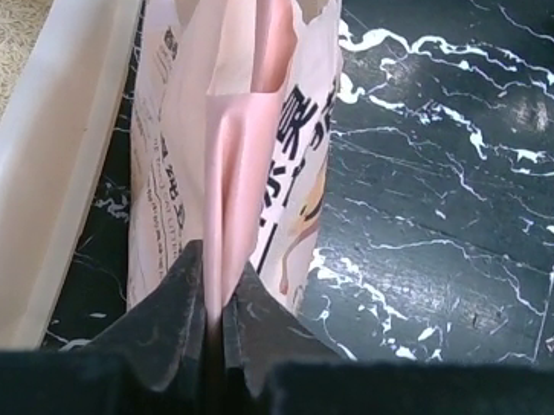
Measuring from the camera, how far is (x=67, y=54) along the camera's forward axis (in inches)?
10.96

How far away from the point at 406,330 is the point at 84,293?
0.22 metres

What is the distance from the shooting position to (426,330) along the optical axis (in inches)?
16.52

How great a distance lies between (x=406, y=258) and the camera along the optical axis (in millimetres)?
424

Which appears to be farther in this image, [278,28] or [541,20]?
[541,20]

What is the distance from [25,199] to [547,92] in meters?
0.38

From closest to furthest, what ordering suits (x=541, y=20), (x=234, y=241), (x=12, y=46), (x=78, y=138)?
1. (x=234, y=241)
2. (x=78, y=138)
3. (x=12, y=46)
4. (x=541, y=20)

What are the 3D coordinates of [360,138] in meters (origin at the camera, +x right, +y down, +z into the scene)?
(0.059, -0.050, 0.431)

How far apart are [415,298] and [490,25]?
215 mm

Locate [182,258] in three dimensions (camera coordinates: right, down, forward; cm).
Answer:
(-2.0, 1.1, 12.7)

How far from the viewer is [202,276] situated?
115 millimetres

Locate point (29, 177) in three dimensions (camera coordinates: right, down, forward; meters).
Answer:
(-0.114, -0.014, 0.264)

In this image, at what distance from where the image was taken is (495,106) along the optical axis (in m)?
0.45

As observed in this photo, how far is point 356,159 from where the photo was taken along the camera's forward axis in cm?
42.8

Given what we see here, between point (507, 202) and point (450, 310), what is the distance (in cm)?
8.9

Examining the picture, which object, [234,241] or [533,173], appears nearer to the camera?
[234,241]

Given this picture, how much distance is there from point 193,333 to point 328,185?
34.0 cm

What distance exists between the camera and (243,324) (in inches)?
3.65

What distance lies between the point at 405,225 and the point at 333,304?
7.6cm

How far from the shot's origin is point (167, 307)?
0.10 m

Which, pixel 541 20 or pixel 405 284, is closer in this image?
pixel 405 284

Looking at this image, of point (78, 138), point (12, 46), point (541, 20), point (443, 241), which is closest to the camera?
point (78, 138)

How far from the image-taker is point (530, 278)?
438 mm
